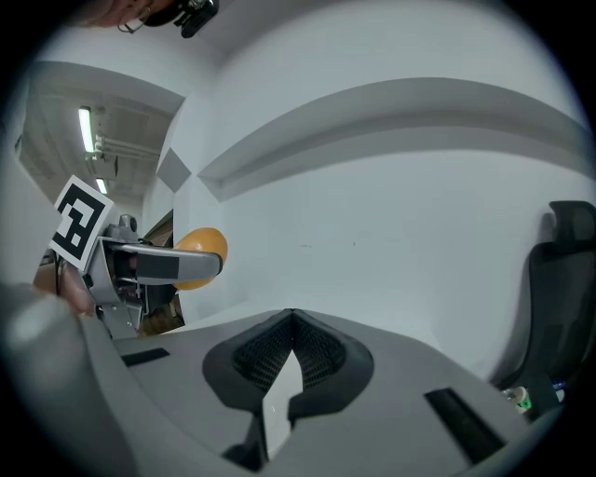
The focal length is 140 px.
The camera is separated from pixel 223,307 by 77.6 cm.
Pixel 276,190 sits 57.7 cm from the camera.
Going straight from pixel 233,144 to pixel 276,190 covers 27.0 cm.
